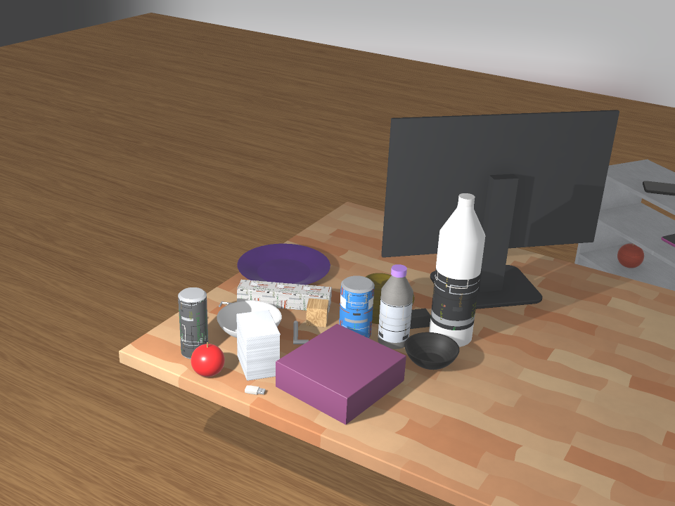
| estimated depth of the bowl at (431,350) (meters) | 1.68 |
| range to pixel (457,490) (meters) | 1.34 |
| lens-to-hex key at (296,334) distance (meters) | 1.71 |
| camera-nearest of the box at (340,372) and pixel (201,161) | box at (340,372) |
| closer one (pixel (322,213), pixel (568,218)) | pixel (568,218) |
| distance from camera to the bottle at (395,309) (meters) | 1.65 |
| distance between the box at (340,372) and the hex key at (296,334) (meters) | 0.22 |
